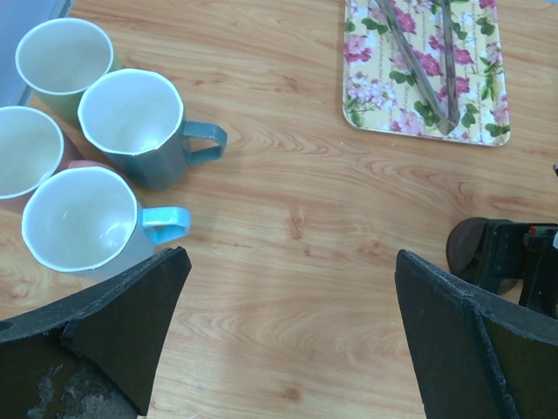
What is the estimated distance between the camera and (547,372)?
6.1cm

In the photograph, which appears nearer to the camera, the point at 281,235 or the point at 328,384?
the point at 328,384

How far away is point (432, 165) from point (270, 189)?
19.9cm

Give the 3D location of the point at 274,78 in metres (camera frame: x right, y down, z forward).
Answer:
(-0.006, -0.161, 0.468)

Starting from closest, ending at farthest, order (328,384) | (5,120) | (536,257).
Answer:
(536,257) < (5,120) < (328,384)

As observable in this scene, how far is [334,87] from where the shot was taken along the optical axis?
0.472 m

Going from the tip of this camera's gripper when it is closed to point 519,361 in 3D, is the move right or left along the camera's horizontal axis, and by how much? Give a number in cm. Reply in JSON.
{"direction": "right", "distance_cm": 4.3}

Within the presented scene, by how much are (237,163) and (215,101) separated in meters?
0.084

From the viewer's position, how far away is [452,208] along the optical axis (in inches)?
17.13

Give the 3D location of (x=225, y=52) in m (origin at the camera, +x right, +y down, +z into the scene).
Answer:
(-0.067, -0.196, 0.473)

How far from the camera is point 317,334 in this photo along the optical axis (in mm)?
380

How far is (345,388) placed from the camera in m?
0.366

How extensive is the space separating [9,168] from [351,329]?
35.7 centimetres

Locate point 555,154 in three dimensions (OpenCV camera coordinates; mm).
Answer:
(357, -72, 471)

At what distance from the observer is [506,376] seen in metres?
0.073

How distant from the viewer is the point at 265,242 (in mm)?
404

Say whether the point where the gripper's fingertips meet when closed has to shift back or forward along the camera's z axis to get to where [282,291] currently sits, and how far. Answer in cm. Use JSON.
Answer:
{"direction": "forward", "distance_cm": 24.1}

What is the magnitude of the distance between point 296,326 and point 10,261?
0.291m

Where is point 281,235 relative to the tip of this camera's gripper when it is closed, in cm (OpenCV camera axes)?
(-0.1, 0.9, 25.9)

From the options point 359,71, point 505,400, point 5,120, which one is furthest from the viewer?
point 359,71

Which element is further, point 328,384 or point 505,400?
point 328,384

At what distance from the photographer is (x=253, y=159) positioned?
1.419 feet

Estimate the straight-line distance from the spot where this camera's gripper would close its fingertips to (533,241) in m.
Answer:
0.243

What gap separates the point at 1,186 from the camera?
32.9 centimetres

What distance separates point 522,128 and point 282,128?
0.314 metres

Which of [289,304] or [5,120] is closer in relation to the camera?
[5,120]

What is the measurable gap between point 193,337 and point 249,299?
0.065 metres
